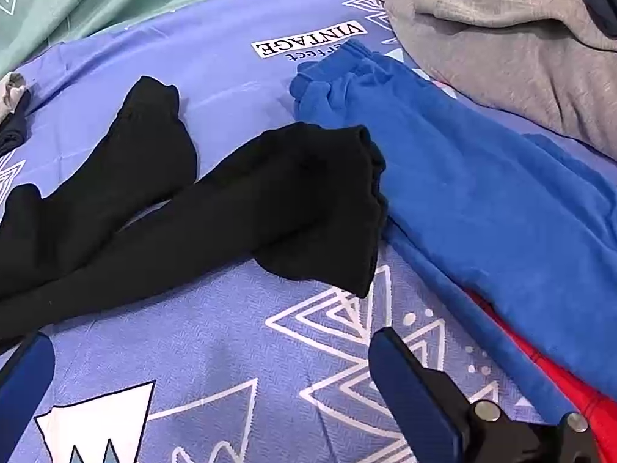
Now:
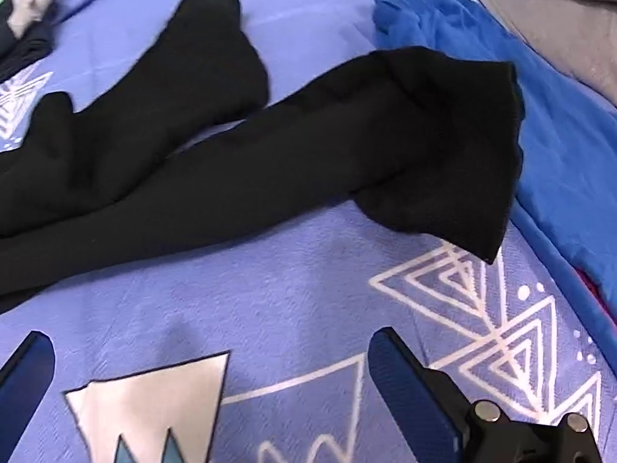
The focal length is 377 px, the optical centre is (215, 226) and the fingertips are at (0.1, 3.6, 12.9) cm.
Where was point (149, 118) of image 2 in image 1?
[99, 202]
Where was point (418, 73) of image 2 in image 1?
[300, 146]
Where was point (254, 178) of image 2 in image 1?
[173, 248]
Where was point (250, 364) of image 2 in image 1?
[169, 390]
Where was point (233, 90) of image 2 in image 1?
[166, 173]
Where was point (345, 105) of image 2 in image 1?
[248, 179]
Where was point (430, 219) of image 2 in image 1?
[311, 268]
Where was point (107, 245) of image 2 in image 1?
[65, 305]
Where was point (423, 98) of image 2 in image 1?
[305, 167]
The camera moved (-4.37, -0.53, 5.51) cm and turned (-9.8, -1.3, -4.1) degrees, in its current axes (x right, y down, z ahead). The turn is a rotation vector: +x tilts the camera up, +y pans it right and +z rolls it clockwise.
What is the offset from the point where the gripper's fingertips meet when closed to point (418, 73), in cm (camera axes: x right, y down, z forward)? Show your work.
In image 1: (300, 146)
Lens distortion: too large to triangulate
Estimated depth ~ 16.9 cm
Right of the camera ~ 10.9 cm
Down from the camera ~ -8.2 cm
From the fingertips = (right, down, depth) - fingertips = (10.9, -8.2, 16.9) - (0.1, 3.6, 12.9) = (10.8, -11.8, 4.0) cm
If I closed now, would that point be between the fingertips? no
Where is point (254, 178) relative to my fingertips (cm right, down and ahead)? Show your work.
In image 1: (173, 248)
Lens distortion: small
With the camera's turn undone = (173, 248) rotated by (9.8, 1.3, 4.1) degrees = (182, 181)
Disparity in x = 182 - 254 = -72 px
Pixels from centre = 182 - 215 = -33 px
Depth = (focal length * move right - pixels from centre * move ahead) / disparity = (377 * (-4.37) - (-33) * 5.51) / (-72) = (-1647.49 - (-181.83)) / (-72) = -1465.66 / (-72) = 20.4 cm
Right of the camera = (x - centre x) * depth / focal length = (254 - 215) * 20.4 / 377 = 2.1 cm
Down from the camera = (y - centre y) * depth / focal length = (178 - 226) * 20.4 / 377 = -2.6 cm
From the fingertips = (right, down, depth) - fingertips = (2.1, -2.6, 20.4) - (0.1, 3.6, 12.9) = (2.0, -6.2, 7.5) cm
If I closed now, would that point be between the fingertips? no
